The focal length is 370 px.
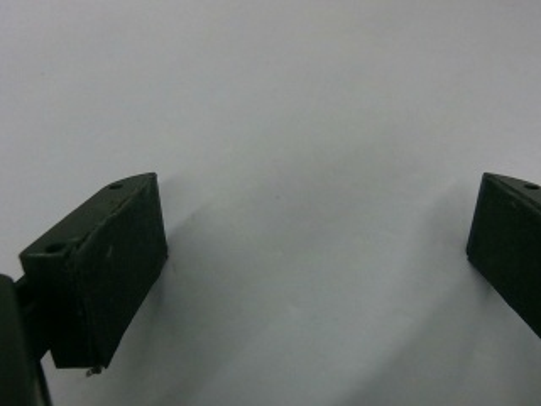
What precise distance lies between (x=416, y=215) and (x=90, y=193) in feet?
0.299

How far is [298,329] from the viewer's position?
88mm

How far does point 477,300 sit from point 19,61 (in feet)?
0.527

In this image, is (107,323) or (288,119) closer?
(107,323)

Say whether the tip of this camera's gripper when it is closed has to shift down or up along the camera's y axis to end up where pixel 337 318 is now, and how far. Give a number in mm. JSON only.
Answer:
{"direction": "down", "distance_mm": 22}

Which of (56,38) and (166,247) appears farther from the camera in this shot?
(56,38)

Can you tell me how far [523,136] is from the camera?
0.109 metres

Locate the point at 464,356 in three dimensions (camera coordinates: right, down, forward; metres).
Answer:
(0.046, 0.036, 0.084)

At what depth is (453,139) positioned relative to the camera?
110 mm

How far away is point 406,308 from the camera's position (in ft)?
0.293

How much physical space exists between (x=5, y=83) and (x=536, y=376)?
6.86 inches

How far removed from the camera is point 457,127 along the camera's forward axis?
0.111m

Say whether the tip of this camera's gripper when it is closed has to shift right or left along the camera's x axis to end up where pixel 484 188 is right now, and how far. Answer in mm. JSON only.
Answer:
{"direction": "right", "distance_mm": 31}

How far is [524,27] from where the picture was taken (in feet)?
0.426

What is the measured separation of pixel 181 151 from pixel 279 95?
3.6 cm

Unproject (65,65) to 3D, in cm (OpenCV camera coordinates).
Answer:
(-7.0, -4.7, 12.7)

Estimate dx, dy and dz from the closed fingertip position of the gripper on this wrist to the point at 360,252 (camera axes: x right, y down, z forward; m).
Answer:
(0.007, 0.007, -0.016)

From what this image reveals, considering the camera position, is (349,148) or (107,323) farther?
(349,148)

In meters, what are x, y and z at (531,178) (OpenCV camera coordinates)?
(0.077, -0.007, 0.103)

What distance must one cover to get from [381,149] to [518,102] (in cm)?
5.1

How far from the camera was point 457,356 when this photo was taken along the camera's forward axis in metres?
0.084

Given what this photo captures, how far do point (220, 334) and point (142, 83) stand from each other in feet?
0.277

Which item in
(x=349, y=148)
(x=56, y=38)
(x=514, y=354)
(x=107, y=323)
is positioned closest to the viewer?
(x=107, y=323)

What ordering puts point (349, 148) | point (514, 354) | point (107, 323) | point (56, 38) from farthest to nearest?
point (56, 38) > point (349, 148) > point (514, 354) > point (107, 323)

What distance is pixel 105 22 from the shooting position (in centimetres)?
13.6

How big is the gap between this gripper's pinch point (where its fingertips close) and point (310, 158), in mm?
21

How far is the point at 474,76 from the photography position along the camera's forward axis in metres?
0.120
